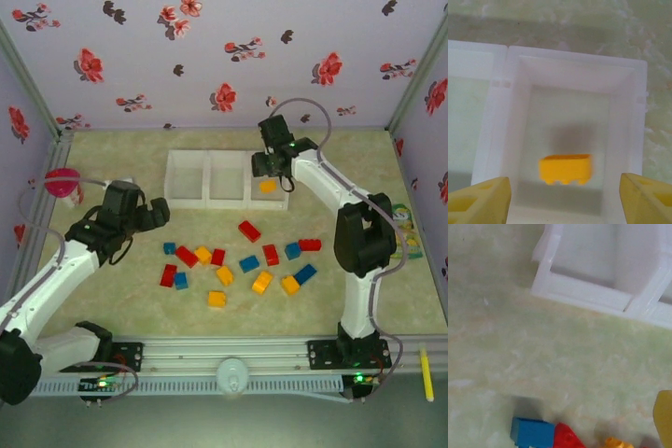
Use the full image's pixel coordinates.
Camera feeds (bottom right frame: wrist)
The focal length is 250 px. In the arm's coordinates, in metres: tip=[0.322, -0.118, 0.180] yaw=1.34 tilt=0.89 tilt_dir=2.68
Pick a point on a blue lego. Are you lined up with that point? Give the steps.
Blue lego: at (532, 434)
Spot straight below the gripper: (482, 393)
Error right in the image ≈ 0.043 m
Error up in the image ≈ -0.033 m
Image right, in the arm's axes = (cos(yaw), sin(yaw)) = (cos(1.34), sin(1.34)) = (0.229, 0.973)
Image up, in the arm's axes = (-sin(yaw), cos(yaw)) = (-0.973, 0.229)
Move = error right × image right + error up × image up = 0.043 × (0.229, 0.973) + (-0.033) × (-0.973, 0.229) = (0.042, 0.034) m
Goal = tip + move = (0.322, -0.118) + (0.042, 0.034) = (0.364, -0.084) m
Length of the move = √(0.042² + 0.034²) = 0.054 m
Lined up (within 0.02 m)? 0.054 ≥ 0.02, so no
